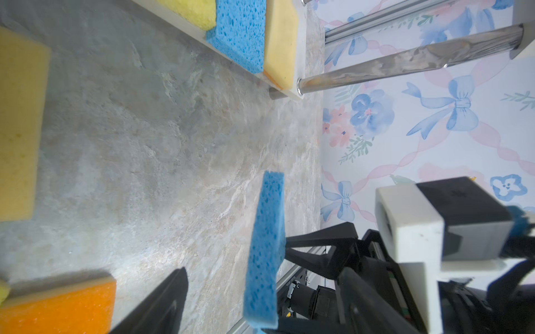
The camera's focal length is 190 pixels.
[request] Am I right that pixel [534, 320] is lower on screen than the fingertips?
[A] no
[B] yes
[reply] B
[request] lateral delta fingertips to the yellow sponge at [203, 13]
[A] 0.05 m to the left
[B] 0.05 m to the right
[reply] A
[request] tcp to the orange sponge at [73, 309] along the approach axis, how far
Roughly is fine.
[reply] 0.03 m.
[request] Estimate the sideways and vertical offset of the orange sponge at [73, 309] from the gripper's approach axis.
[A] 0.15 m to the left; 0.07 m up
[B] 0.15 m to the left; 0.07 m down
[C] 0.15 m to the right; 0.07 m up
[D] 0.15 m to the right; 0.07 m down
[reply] B
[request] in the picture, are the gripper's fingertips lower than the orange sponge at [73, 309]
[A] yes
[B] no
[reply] B
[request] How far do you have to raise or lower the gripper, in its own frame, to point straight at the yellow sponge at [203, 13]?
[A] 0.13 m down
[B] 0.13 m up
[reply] B
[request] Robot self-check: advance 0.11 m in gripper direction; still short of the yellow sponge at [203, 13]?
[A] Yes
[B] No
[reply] A
